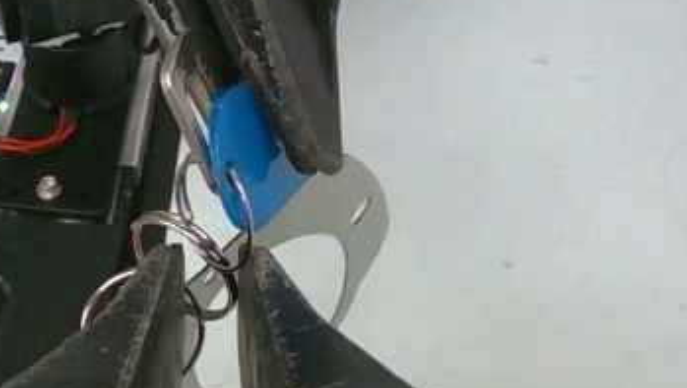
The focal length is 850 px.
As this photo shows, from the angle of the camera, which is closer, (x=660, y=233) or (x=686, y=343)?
(x=686, y=343)

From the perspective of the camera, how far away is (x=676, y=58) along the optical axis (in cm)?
62.7

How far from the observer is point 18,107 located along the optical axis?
19.68 inches

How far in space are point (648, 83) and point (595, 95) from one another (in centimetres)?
4.2

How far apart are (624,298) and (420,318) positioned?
11.8 centimetres

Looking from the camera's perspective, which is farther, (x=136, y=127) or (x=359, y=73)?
(x=359, y=73)

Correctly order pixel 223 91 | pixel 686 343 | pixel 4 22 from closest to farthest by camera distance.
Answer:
pixel 223 91 → pixel 4 22 → pixel 686 343

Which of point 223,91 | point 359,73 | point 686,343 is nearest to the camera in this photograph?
point 223,91

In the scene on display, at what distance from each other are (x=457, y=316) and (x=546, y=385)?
0.184 ft

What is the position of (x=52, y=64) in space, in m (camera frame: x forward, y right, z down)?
(0.463, -0.167, -0.074)

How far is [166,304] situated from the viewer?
0.112 m

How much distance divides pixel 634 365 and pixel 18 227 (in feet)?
1.124

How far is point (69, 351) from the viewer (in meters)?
0.093

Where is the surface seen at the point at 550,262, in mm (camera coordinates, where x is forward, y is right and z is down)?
(508, 115, 39)

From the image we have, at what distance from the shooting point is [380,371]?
92 millimetres

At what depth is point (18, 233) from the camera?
456mm

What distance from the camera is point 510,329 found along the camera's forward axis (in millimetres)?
479

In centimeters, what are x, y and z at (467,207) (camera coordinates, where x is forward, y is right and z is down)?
(52.2, 7.1, 0.8)

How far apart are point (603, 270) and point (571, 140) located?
0.095 meters

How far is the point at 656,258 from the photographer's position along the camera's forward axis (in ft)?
1.710

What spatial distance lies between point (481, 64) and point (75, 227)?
0.297 metres

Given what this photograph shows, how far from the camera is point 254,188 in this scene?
13.2cm

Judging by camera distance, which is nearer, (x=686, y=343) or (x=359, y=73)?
(x=686, y=343)
